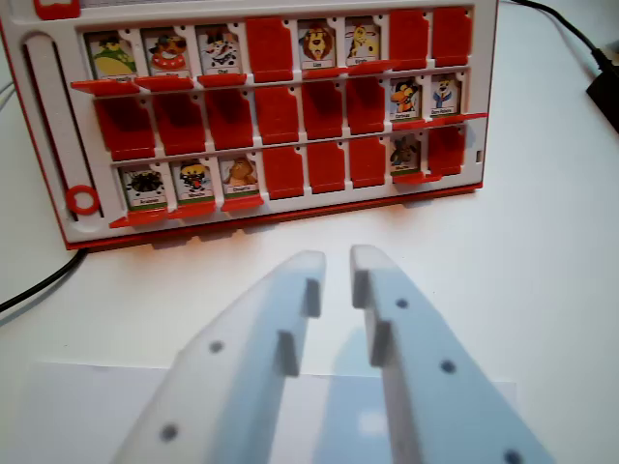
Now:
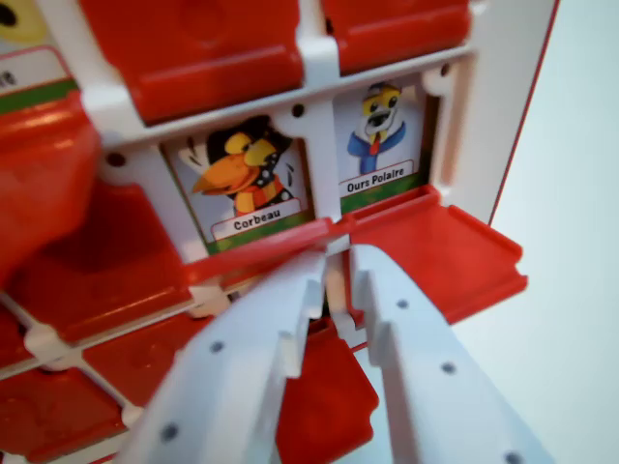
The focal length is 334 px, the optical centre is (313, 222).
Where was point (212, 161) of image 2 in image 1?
[396, 91]
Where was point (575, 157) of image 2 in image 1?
[542, 147]
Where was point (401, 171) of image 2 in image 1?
[450, 110]
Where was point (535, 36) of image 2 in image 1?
[487, 65]
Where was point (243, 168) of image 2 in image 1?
[403, 95]
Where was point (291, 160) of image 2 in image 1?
[416, 96]
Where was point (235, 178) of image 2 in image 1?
[400, 98]
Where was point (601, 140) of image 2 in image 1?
[557, 142]
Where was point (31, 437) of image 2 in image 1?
[319, 175]
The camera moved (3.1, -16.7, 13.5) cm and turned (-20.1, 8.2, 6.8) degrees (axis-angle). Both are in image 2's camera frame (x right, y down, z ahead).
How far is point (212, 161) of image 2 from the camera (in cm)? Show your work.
Same point in image 1: (396, 91)
Lens distortion: small
Without the rotation = (396, 91) rotated by (20.1, -8.2, -6.8) degrees = (333, -76)
Shift in y = -76 - 161 = -237 px
Pixels from centre = -76 - 222 = -298 px
Depth = (focal length · move down - pixels from centre · move ahead) / shift = (334 · (-16.7) - (-298) · 13.5) / (-237) = (-5577.8 - (-4023)) / (-237) = -1554.8 / (-237) = 6.6 cm
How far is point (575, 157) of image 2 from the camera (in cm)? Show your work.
Same point in image 1: (542, 147)
Lens distortion: small
Without the rotation = (542, 147) rotated by (20.1, -8.2, -6.8) degrees = (490, -7)
Shift in y = -7 - 157 = -164 px
Pixels from centre = -7 - 222 = -229 px
Depth = (focal length · move down - pixels from centre · move ahead) / shift = (334 · (-16.7) - (-229) · 13.5) / (-164) = (-5577.8 - (-3091.5)) / (-164) = -2486.3 / (-164) = 15.2 cm
